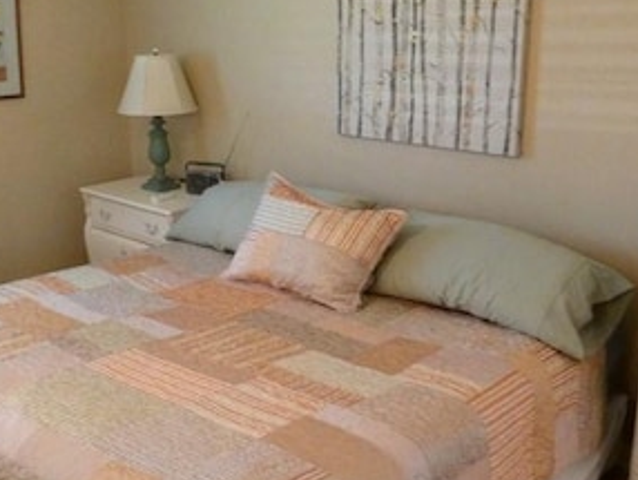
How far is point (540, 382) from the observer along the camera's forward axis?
2.28 meters

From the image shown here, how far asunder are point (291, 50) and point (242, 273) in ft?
3.89

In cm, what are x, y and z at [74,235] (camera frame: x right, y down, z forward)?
(-129, -3, 426)

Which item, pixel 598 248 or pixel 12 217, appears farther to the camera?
pixel 12 217

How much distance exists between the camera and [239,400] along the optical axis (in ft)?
6.58

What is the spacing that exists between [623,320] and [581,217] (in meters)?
0.37

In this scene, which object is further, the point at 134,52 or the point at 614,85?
the point at 134,52

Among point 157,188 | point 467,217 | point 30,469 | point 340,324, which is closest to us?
point 30,469

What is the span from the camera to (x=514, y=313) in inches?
96.6

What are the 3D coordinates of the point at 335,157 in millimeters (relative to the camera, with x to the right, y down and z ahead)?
(71, -357, 3481)

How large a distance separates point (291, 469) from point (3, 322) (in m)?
1.20

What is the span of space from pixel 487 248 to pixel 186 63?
6.61 feet

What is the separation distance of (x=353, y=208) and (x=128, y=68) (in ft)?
6.35

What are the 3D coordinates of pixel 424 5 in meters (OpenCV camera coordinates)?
(0.40, -0.88, 3.04)

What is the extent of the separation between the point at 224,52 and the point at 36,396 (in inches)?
87.3

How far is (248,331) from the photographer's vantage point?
8.06 ft

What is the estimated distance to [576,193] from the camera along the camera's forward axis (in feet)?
9.29

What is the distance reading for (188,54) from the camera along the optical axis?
3.96 meters

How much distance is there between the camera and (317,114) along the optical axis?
351 centimetres

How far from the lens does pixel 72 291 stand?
2764 mm

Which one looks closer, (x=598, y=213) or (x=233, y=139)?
(x=598, y=213)

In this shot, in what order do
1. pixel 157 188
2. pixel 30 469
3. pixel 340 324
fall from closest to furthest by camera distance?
1. pixel 30 469
2. pixel 340 324
3. pixel 157 188

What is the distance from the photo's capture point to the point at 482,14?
290 centimetres
